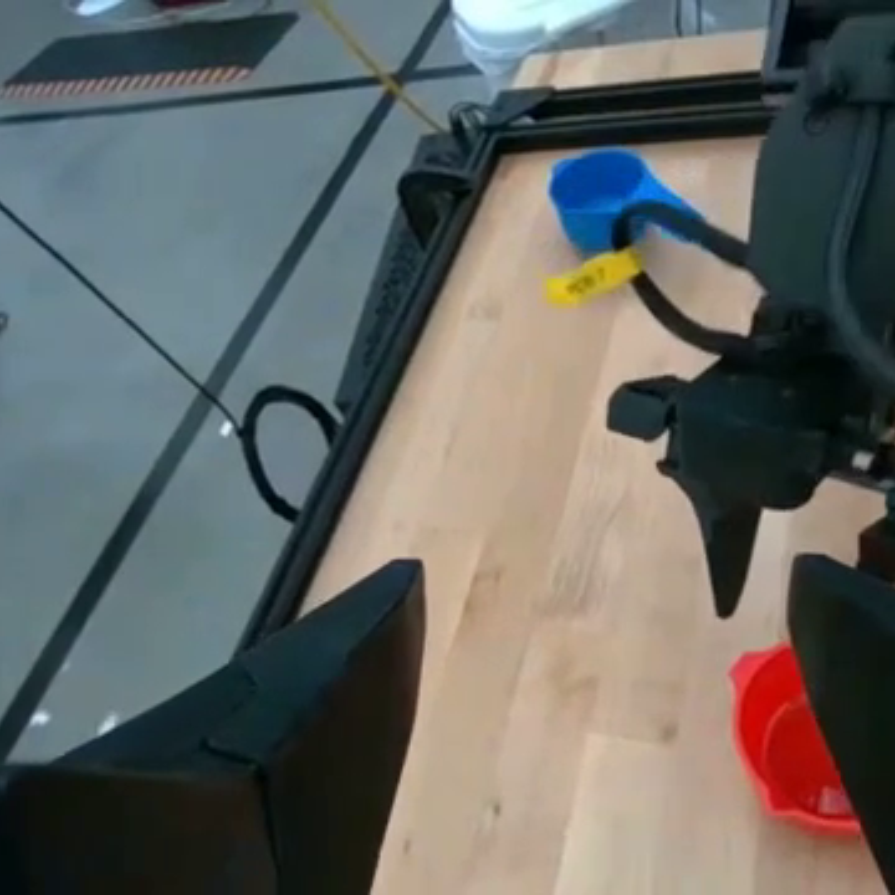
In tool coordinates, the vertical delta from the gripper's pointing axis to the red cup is 8 inches down.
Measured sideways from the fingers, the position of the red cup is 4 inches to the right.
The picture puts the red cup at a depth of 15 inches.
